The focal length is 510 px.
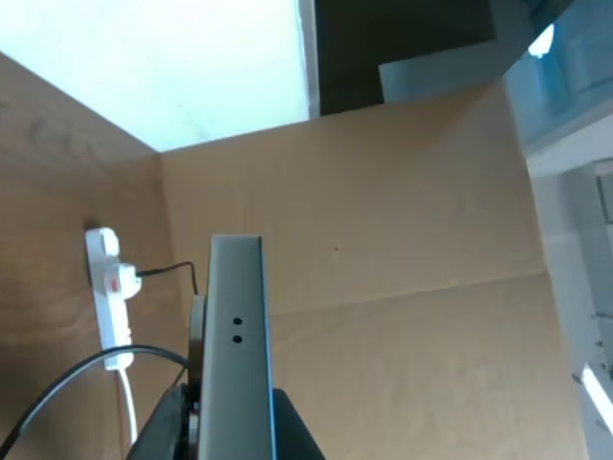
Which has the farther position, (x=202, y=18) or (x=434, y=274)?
(x=434, y=274)

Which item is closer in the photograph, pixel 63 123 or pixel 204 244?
pixel 63 123

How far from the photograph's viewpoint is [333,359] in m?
1.10

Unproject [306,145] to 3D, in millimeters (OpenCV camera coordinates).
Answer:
(-4, -188, 1160)

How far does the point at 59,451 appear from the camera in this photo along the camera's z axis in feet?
1.84

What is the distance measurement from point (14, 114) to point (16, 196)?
107mm

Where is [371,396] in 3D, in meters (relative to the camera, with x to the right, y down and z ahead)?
(0.131, 0.348, 1.092)

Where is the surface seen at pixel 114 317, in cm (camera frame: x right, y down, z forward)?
(-28.6, 13.0, 72.9)

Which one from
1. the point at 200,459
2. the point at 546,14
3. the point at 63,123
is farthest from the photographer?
the point at 546,14

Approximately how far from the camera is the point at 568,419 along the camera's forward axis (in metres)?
1.08

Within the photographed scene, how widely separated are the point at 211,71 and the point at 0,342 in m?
0.49

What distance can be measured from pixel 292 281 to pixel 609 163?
3.05 meters

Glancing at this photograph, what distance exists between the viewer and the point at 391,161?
1144 mm

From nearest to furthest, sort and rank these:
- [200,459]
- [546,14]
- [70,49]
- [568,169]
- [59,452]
[200,459] → [59,452] → [70,49] → [546,14] → [568,169]

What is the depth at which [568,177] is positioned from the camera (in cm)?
370.2

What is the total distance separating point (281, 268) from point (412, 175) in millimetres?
346

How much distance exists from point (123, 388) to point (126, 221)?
299mm

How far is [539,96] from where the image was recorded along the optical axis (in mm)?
3261

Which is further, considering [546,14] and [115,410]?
[546,14]

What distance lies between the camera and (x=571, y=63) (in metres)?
2.92

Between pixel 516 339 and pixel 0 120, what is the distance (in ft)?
3.32

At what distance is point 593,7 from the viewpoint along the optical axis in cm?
270.6

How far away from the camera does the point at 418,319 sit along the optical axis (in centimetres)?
110.7
